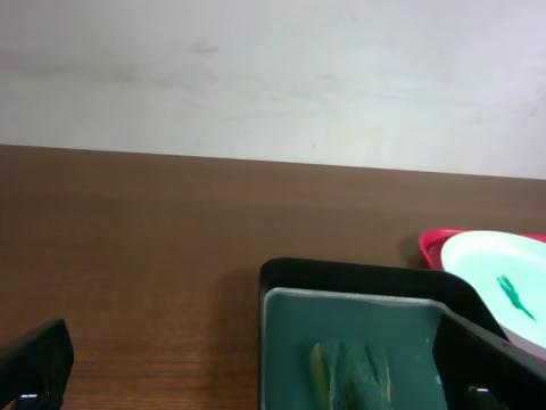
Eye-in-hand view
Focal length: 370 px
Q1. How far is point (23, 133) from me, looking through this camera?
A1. 57.0 centimetres

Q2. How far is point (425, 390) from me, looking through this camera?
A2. 27.5 centimetres

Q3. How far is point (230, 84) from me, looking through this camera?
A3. 56.3 centimetres

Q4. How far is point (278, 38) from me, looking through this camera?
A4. 53.8 centimetres

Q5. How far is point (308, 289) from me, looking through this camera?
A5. 34.7 centimetres

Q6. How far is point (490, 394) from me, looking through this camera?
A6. 7.5 centimetres

